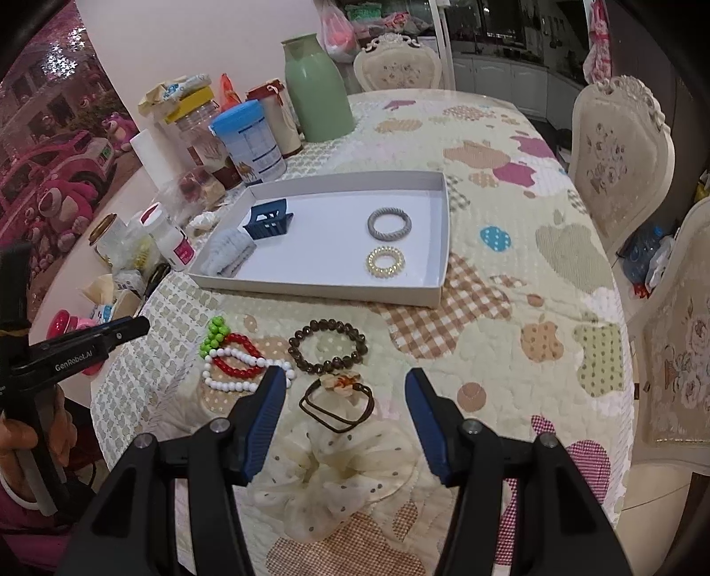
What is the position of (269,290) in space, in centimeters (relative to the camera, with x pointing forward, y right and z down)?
(30.7, -8.4, -1.5)

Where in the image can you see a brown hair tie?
(337, 401)

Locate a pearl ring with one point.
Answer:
[385, 262]

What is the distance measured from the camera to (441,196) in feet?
1.143

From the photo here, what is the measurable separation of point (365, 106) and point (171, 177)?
60.2cm

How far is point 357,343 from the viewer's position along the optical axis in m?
0.252

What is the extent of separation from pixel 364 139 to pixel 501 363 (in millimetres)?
522

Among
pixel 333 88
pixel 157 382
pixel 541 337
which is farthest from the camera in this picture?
pixel 333 88

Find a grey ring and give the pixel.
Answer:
[389,224]

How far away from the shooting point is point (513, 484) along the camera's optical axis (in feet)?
0.488

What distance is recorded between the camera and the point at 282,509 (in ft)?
0.523

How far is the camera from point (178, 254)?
0.390 m

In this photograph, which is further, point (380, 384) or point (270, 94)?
point (270, 94)

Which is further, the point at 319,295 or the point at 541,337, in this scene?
the point at 319,295

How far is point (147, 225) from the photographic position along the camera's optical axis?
33.4cm

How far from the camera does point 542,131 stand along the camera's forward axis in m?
1.847

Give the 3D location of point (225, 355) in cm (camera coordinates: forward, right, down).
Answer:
(28.9, -13.5, 6.1)

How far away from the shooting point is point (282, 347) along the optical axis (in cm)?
27.7

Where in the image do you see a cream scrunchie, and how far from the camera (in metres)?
[351,465], 0.173 metres

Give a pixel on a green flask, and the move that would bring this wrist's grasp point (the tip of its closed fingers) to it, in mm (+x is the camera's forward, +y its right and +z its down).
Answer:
(317, 89), offset (330, -55, -506)

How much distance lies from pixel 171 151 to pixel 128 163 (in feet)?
0.361

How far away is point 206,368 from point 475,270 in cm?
32.1

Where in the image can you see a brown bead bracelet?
(327, 345)
